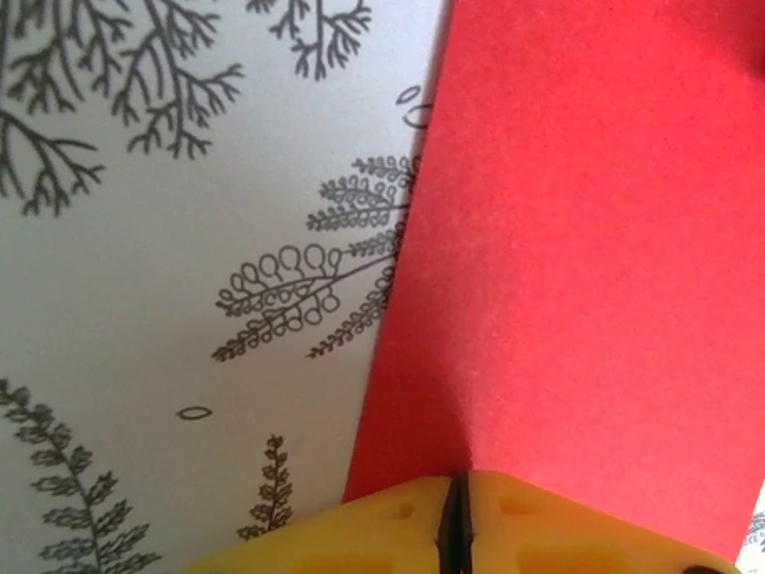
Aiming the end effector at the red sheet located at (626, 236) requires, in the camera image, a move up.
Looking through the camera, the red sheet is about 0.091 m away.
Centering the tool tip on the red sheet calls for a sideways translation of 0.024 m to the right.
